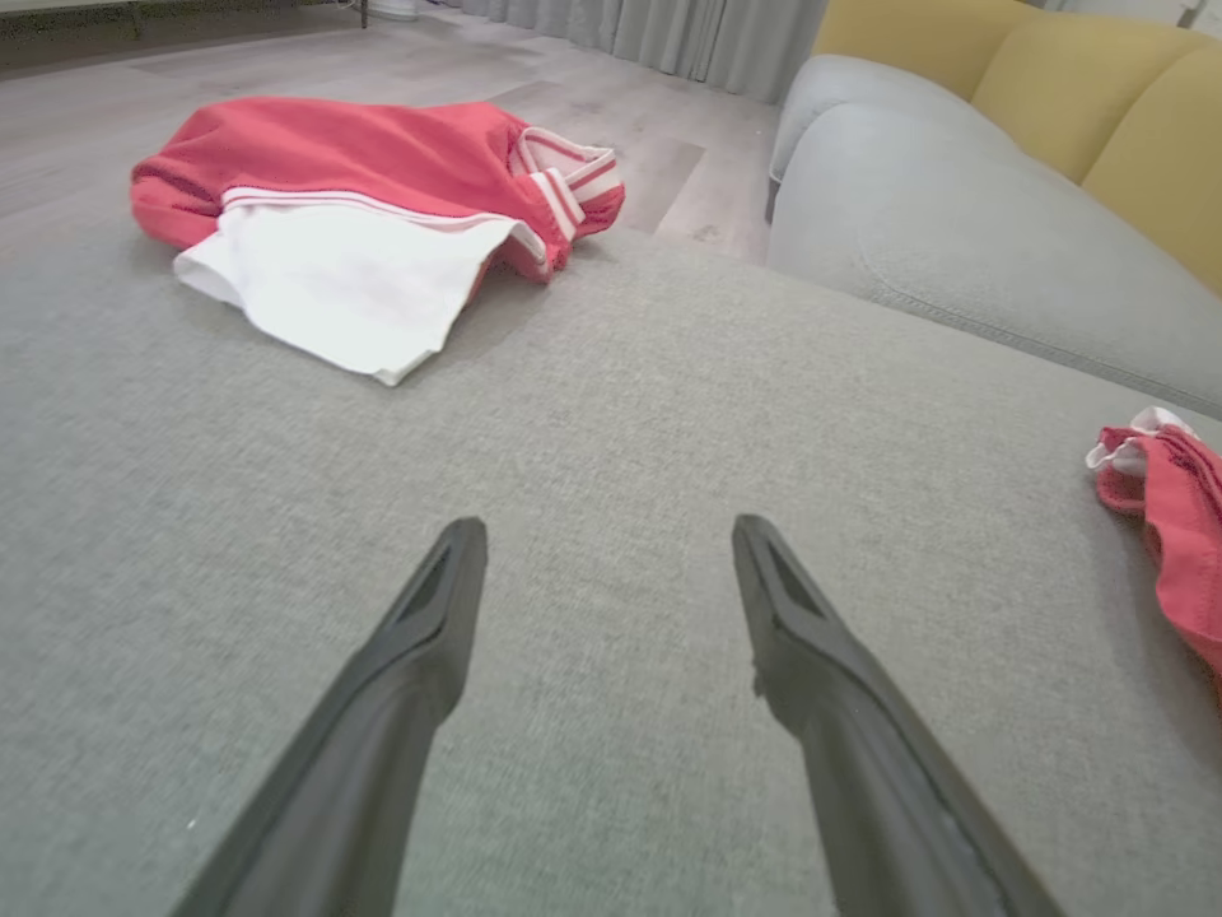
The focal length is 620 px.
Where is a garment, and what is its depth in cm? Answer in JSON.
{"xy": [343, 208], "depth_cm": 27.4}
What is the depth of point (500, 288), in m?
0.297
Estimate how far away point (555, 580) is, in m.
0.183
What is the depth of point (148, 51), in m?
1.691
